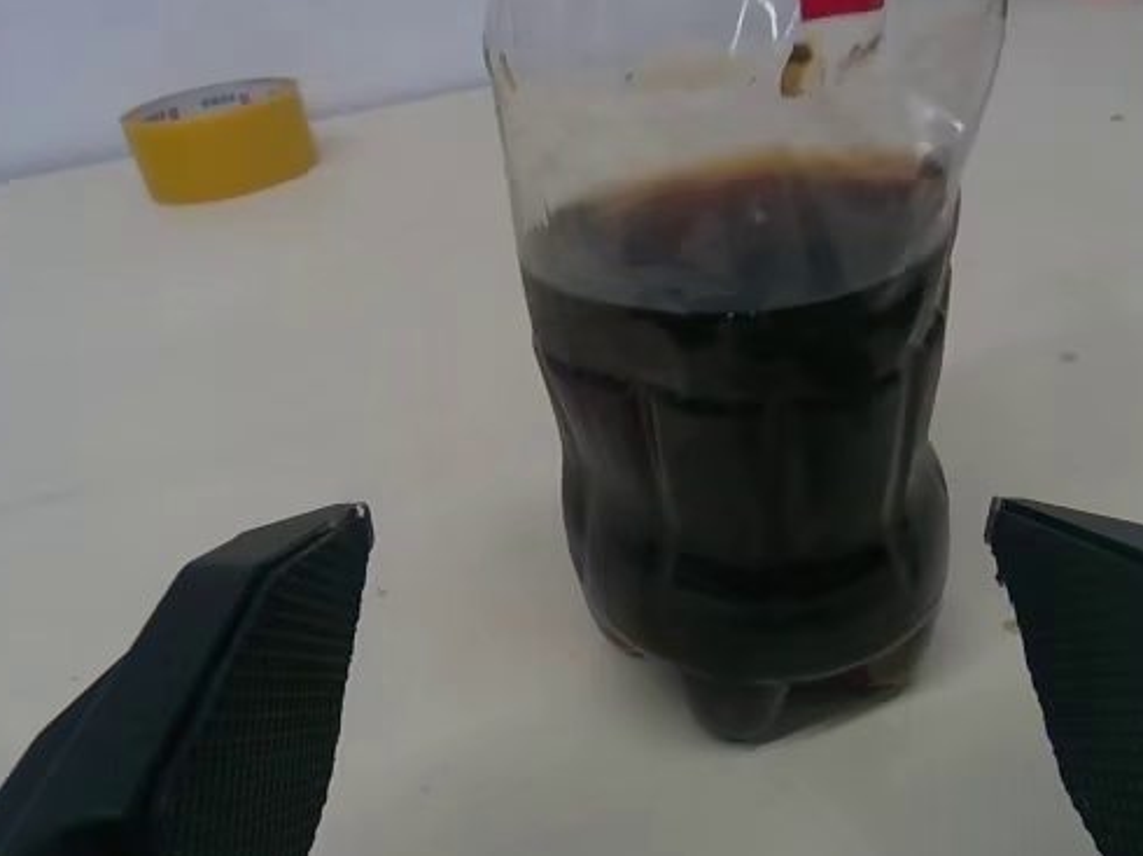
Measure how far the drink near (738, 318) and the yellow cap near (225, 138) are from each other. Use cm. 43.0
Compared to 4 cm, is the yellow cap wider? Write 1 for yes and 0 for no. 1
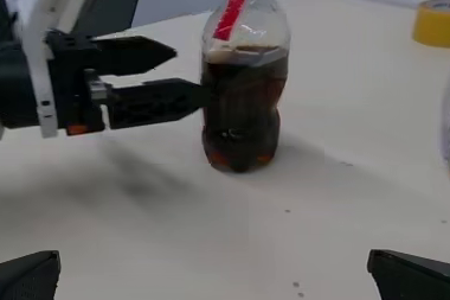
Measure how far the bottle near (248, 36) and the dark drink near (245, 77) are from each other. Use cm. 2.6
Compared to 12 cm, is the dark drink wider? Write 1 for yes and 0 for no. 0
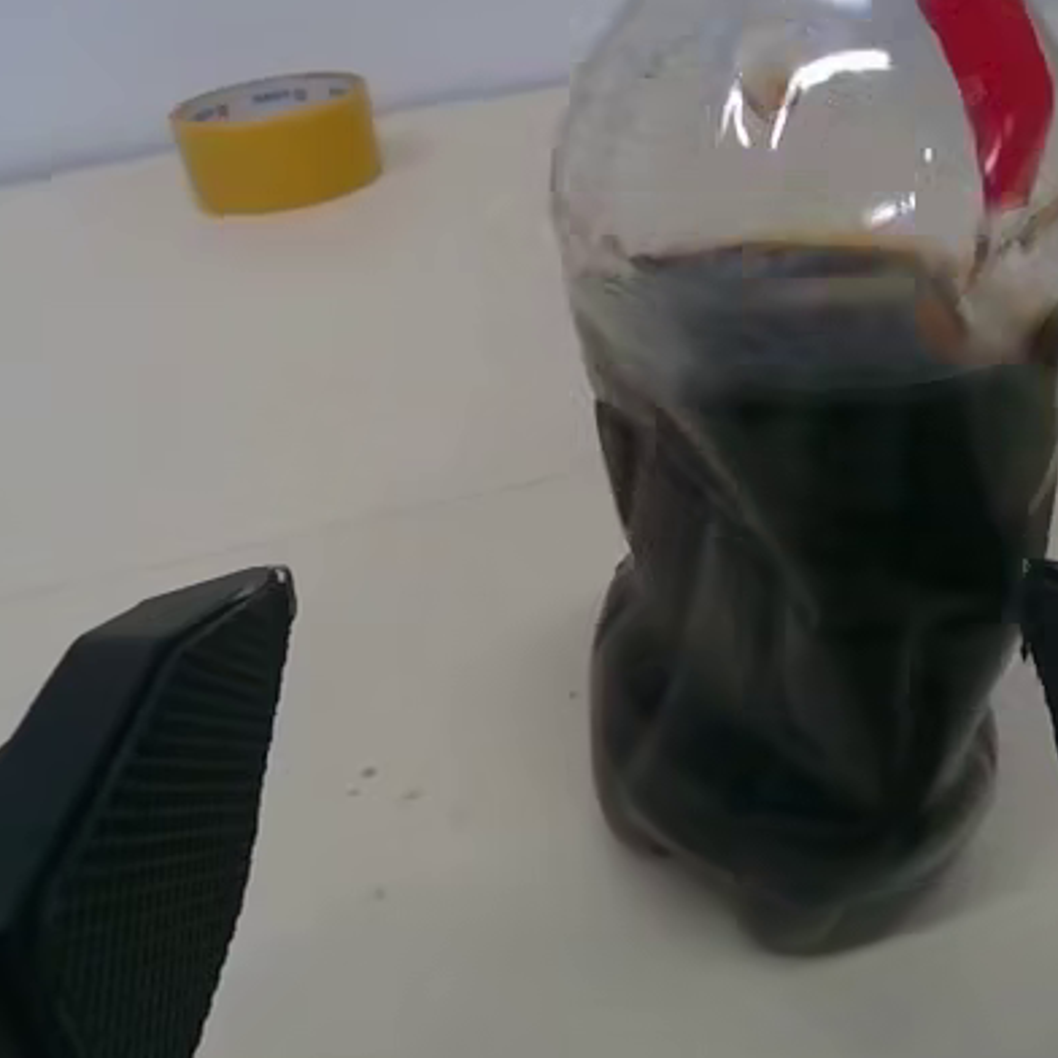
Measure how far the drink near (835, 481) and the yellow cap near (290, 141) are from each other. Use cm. 42.4
